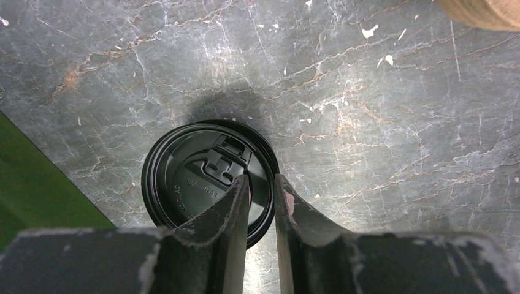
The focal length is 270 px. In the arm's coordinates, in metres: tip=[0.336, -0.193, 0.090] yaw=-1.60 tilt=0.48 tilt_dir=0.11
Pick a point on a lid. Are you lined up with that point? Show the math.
Lid: pixel (205, 153)
Spot straight below the gripper: (263, 160)
Error right in the picture ≈ -0.039 m
Error up in the picture ≈ 0.003 m
Picture right, in the arm's axes = (cos(yaw), sin(yaw)) = (cos(-1.60), sin(-1.60)) = (-0.029, -1.000)
Picture up, in the arm's axes = (-sin(yaw), cos(yaw)) = (1.000, -0.029)
Move = error right · picture right + error up · picture up = -0.039 · (-0.029, -1.000) + 0.003 · (1.000, -0.029) = (0.004, 0.039) m
Goal = tip + move = (0.336, -0.193) + (0.004, 0.039) = (0.340, -0.154) m
Length of the move = √(0.004² + 0.039²) = 0.039 m
Lined up (within 0.02 m)? 0.039 ≥ 0.02, so no
